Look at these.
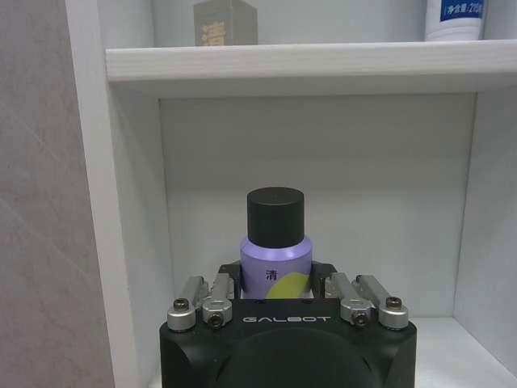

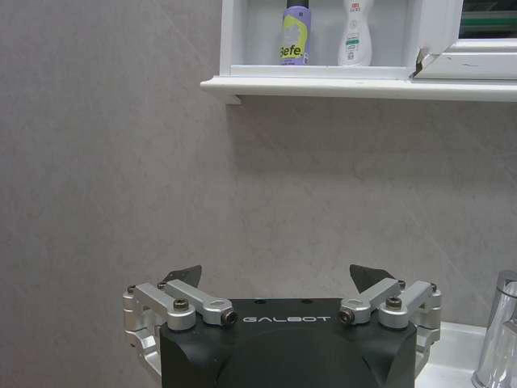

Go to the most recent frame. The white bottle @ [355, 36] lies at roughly 44 centimeters from the camera.
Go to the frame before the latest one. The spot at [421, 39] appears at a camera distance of 25 centimeters.
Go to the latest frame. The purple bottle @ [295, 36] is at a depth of 46 centimeters.
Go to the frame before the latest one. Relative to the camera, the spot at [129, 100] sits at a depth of 20 centimeters.
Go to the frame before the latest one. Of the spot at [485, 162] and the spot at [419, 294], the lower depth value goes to the spot at [485, 162].
